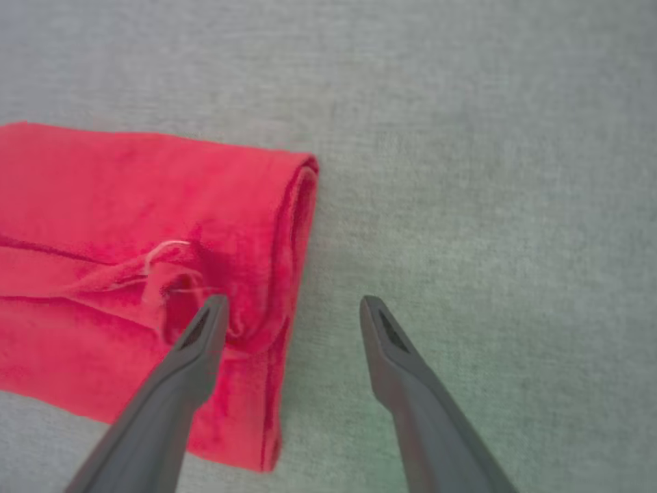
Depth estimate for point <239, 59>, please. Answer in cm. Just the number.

16.3

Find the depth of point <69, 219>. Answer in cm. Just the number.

13.6

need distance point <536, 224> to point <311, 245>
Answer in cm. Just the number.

9.0

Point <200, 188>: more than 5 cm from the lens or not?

Yep.

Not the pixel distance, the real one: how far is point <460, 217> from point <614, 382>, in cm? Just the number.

8.2

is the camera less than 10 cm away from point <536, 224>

Nope.

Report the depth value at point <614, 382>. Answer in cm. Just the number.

13.3

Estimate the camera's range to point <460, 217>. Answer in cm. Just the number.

14.5

